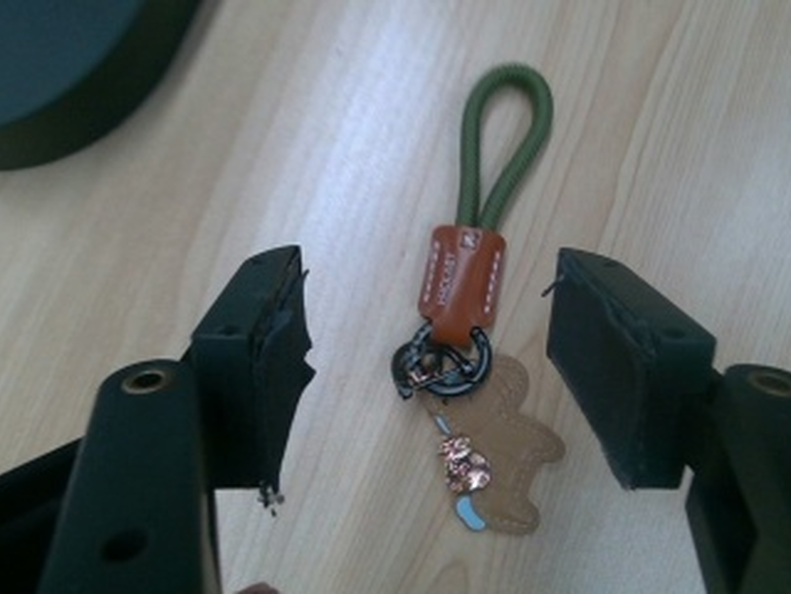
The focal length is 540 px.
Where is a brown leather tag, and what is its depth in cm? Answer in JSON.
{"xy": [517, 444], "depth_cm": 18.5}
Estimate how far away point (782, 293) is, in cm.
18.8
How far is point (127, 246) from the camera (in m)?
0.20
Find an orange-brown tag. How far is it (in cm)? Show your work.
Position in the image: (465, 253)
Opposite edges: (451, 345), (469, 227)
Apparent size = sqrt((469 - 451)**2 + (345 - 227)**2) = 119 px
True size ~ 4.0 cm
Distance from the camera = focal length * true size / apparent size = 540 * 4.0 / 119 = 18.2 cm
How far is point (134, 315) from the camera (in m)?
0.20
